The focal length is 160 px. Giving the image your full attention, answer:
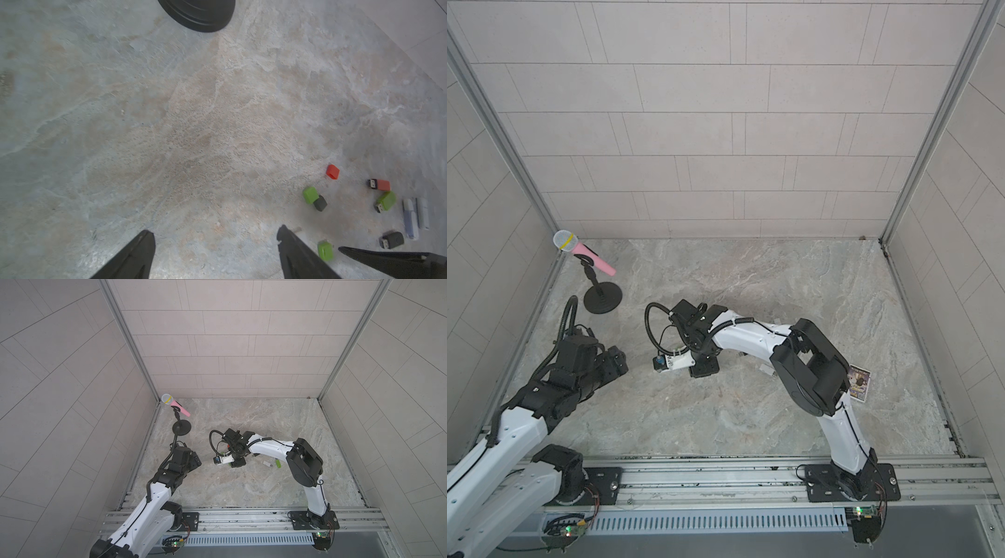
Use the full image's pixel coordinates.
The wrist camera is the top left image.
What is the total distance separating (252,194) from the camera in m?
0.195

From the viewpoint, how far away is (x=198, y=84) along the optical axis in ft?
0.635

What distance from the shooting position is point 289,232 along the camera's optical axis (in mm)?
84

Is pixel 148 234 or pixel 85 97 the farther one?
pixel 85 97

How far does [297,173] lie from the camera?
0.732 ft

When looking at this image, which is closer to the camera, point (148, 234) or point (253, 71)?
point (148, 234)

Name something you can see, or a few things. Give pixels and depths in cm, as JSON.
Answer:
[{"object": "black drive", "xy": [391, 240], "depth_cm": 25.8}, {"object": "green drive", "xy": [385, 202], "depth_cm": 26.6}, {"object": "red drive", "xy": [379, 184], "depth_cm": 27.1}]

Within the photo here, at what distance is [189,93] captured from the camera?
18.8 cm

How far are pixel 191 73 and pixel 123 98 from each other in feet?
0.266

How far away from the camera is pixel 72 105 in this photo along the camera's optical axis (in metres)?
0.148

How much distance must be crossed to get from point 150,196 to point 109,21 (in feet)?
0.601

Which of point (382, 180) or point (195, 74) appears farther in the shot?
point (382, 180)

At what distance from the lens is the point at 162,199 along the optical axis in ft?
0.525

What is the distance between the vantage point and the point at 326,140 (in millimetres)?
253

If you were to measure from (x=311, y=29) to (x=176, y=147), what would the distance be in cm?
31.3

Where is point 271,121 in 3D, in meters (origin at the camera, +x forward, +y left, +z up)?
(0.223, -0.077, 0.033)

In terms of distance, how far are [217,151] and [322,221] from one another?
0.596 feet

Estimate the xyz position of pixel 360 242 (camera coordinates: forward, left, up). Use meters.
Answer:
(0.242, -0.223, -0.140)
